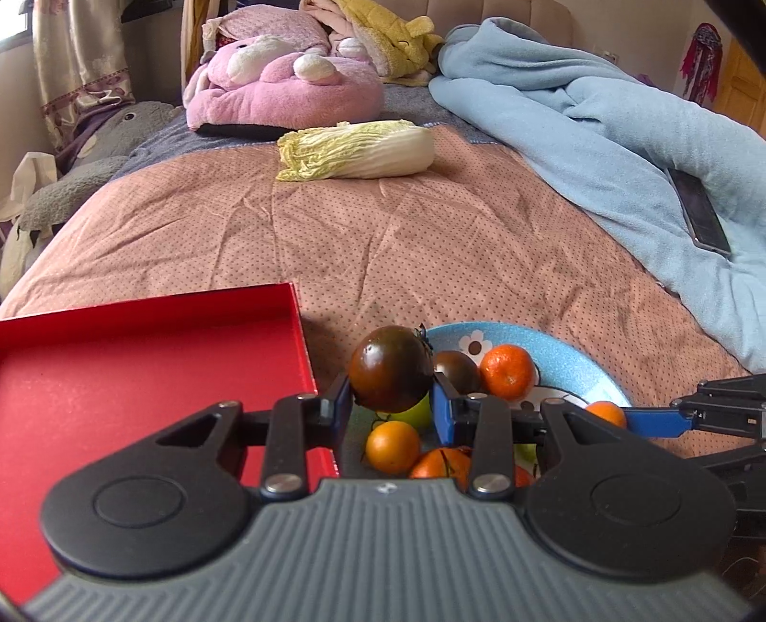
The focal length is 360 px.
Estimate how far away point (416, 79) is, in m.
1.03
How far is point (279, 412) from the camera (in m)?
0.09
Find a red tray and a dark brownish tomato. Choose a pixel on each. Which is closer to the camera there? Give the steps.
Red tray: pixel (144, 383), depth ≈ 20.3 cm
Dark brownish tomato: pixel (390, 369), depth ≈ 13.2 cm
Comparison: 13.2 < 20.3
Closer: dark brownish tomato
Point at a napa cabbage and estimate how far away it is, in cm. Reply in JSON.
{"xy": [357, 151], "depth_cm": 42.3}
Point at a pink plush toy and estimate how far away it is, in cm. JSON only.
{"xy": [283, 82], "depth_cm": 48.0}
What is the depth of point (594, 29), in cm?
155.3
